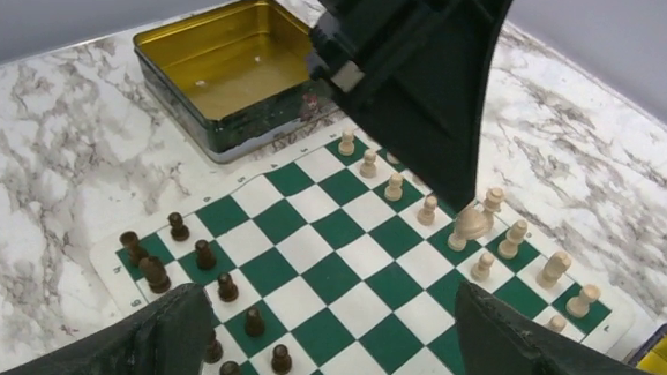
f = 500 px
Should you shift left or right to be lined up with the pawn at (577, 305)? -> right
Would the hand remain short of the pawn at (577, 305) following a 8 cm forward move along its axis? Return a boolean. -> True
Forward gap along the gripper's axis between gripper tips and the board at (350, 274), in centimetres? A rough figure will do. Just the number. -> 16
